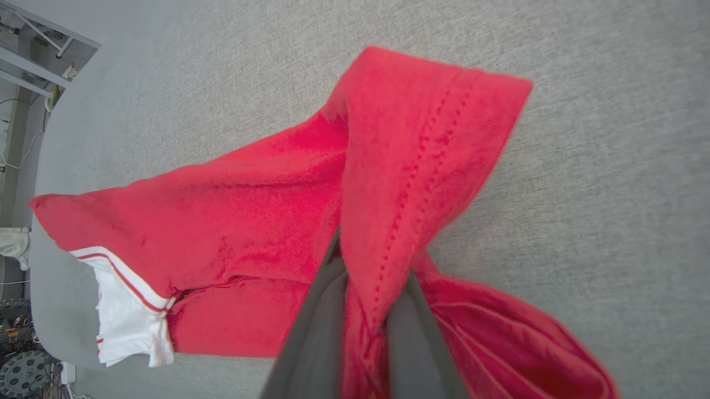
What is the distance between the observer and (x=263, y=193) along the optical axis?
17.3cm

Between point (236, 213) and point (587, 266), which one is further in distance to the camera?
point (236, 213)

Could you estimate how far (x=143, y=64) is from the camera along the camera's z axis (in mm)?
287

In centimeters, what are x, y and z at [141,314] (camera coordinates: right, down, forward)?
(-18.1, 10.0, 22.5)

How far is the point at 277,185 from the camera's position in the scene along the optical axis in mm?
167

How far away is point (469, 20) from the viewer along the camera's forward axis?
133 millimetres

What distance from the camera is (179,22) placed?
263 millimetres

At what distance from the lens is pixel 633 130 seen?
0.102m

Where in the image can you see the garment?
(421, 166)

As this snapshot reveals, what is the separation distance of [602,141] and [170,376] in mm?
341

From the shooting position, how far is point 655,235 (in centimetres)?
9.8

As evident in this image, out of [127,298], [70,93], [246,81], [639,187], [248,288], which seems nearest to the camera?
[639,187]

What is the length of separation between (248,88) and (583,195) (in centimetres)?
20.8

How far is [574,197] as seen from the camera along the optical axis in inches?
4.34

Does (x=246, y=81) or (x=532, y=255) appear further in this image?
(x=246, y=81)

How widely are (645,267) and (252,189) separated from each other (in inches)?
7.72

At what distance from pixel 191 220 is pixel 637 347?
0.836 ft

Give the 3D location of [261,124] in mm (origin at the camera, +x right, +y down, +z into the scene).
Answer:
(-64, -50, 188)
